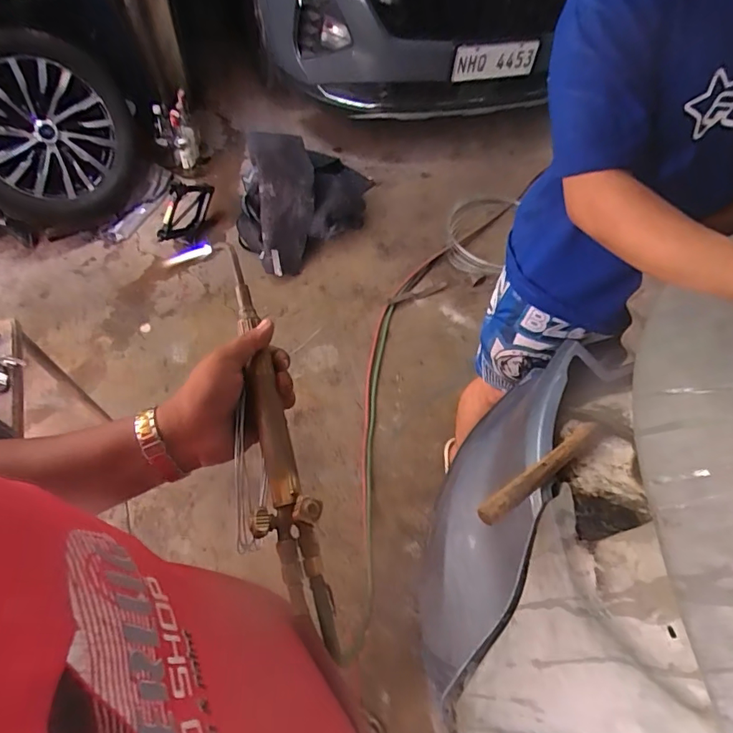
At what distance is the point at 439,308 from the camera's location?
1.84 m

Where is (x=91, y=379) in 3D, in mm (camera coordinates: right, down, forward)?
(-945, 44, 1675)

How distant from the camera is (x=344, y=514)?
1486mm

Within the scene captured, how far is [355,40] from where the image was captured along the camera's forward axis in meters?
1.72

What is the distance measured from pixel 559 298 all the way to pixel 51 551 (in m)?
0.88

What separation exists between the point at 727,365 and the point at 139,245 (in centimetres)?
182.7

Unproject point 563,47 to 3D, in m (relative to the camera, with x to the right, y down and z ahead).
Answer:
(0.279, -0.452, 0.691)

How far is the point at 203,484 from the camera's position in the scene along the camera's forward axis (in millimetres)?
1431

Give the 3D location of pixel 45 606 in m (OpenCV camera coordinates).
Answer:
(-0.151, 0.113, 0.229)

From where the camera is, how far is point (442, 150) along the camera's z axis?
2.11 meters

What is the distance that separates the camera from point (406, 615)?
137.7cm

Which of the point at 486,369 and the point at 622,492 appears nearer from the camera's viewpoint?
the point at 622,492

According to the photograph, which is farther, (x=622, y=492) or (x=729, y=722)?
(x=622, y=492)

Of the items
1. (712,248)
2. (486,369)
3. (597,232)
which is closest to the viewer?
(712,248)

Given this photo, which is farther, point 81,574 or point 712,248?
point 712,248

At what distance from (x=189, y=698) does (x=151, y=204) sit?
6.521 feet

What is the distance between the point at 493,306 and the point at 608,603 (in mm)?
732

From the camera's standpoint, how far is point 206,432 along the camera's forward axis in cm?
43.5

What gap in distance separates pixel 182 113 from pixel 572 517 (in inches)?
77.82

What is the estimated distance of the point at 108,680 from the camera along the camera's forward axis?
0.750 ft

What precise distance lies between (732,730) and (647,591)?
11.0 cm

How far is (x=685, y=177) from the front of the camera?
714mm

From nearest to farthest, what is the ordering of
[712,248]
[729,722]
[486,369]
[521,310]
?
[729,722] < [712,248] < [521,310] < [486,369]
